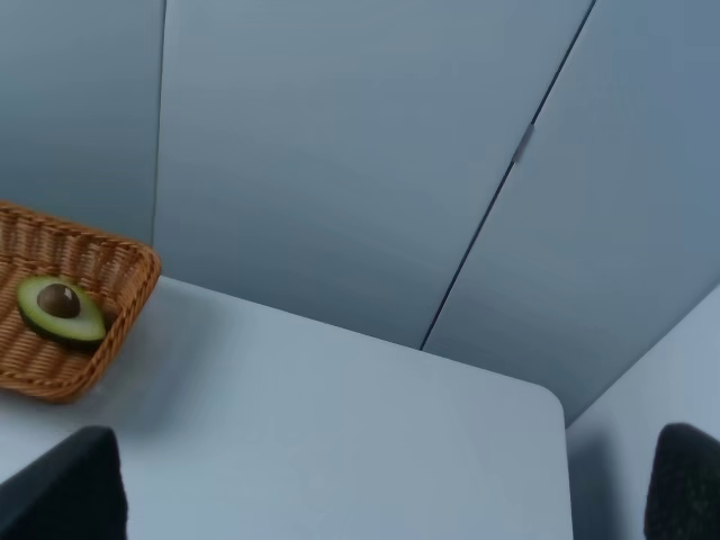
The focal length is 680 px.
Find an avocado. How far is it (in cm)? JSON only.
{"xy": [56, 308], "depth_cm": 63.7}
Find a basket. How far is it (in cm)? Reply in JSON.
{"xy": [116, 269], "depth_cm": 70.6}
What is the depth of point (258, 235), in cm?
85.2
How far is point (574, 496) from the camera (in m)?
0.926
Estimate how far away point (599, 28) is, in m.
0.604
